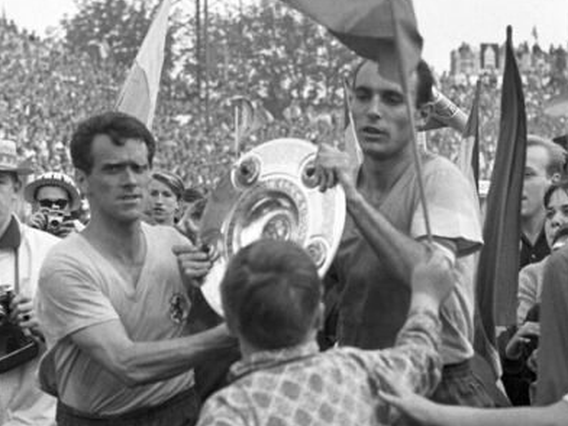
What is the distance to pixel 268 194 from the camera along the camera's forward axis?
4.45 meters

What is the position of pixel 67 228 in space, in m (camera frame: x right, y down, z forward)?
(-1.23, 0.09, 8.46)

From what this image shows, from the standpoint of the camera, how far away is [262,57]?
61091 mm

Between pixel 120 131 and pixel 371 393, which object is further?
pixel 120 131

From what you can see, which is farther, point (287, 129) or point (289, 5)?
point (287, 129)

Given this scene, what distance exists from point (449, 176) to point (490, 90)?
56.2 meters

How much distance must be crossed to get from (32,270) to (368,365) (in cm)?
266

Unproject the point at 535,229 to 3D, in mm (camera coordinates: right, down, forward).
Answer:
(1250, 83, 7353)

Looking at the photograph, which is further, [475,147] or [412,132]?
[475,147]

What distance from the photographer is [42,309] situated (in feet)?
15.2

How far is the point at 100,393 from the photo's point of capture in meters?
4.66

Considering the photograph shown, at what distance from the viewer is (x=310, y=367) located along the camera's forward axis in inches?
135

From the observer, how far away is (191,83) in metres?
61.7

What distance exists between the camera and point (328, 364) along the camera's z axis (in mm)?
3475

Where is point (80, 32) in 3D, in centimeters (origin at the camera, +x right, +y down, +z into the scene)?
(-1041, -923, 7587)

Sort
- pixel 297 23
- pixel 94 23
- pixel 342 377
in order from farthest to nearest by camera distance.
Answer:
pixel 94 23
pixel 297 23
pixel 342 377

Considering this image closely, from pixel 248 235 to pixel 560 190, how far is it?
119 inches

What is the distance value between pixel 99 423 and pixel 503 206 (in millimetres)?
2278

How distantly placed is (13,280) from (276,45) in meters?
56.3

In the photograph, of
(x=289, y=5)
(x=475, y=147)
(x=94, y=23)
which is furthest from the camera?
(x=94, y=23)

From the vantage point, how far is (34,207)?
9.49 meters

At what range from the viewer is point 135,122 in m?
4.89

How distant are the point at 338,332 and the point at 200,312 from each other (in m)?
0.46
